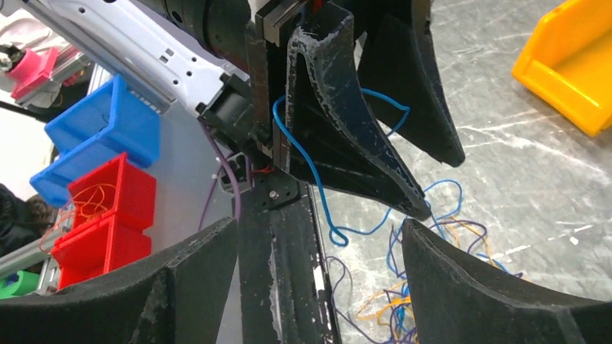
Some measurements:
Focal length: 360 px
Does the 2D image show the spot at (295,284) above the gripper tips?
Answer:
no
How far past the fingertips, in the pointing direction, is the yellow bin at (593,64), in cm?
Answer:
~28.4 centimeters
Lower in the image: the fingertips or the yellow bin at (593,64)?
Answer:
the fingertips
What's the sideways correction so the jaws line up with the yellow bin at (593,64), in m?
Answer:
0.308 meters to the right
